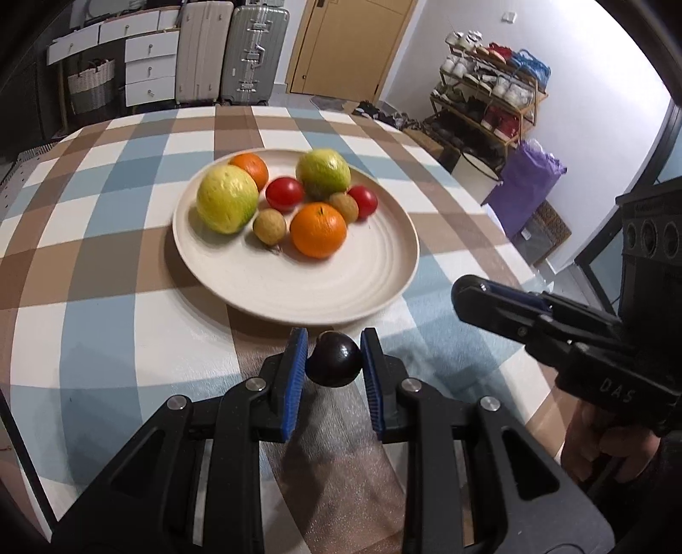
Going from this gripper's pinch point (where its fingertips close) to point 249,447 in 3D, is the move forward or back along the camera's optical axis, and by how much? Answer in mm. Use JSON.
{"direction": "back", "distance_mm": 77}

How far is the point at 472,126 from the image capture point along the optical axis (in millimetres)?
1328

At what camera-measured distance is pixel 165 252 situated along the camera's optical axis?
0.549 feet

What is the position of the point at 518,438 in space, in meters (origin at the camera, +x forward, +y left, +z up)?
(0.049, -0.053, -0.049)

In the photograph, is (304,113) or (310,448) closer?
(310,448)

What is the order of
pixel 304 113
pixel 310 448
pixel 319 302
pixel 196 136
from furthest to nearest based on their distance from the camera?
pixel 304 113 → pixel 196 136 → pixel 319 302 → pixel 310 448

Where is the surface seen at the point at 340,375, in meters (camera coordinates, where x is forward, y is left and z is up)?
(0.109, -0.003, -0.048)

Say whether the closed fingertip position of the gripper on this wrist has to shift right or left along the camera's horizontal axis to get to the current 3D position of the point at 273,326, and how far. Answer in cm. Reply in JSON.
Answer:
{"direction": "left", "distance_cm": 3.8}

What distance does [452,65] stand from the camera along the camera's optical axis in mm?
1122

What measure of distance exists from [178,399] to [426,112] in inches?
90.76

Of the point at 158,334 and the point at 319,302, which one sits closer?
the point at 158,334

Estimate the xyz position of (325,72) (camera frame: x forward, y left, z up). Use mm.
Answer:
(1799, 69, 1662)

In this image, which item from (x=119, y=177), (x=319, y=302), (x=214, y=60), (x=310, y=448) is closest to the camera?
(x=310, y=448)

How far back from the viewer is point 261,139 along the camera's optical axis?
312 mm

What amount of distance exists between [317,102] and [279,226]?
6.982 feet

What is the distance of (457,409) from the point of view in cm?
6.9

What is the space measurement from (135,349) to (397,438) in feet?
0.49

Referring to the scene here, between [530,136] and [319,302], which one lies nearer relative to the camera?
[319,302]

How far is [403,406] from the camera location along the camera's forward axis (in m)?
0.07

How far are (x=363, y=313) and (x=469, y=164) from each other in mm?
1206

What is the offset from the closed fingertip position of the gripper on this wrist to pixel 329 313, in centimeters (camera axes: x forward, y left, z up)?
(3.8, 0.3, 0.4)

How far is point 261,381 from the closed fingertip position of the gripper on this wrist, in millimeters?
55

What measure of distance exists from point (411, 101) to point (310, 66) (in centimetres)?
92.1

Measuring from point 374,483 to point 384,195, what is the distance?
0.792 feet

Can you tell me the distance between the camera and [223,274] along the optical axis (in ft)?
0.55

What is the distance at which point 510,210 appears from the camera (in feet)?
3.66

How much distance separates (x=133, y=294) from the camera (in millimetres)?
139
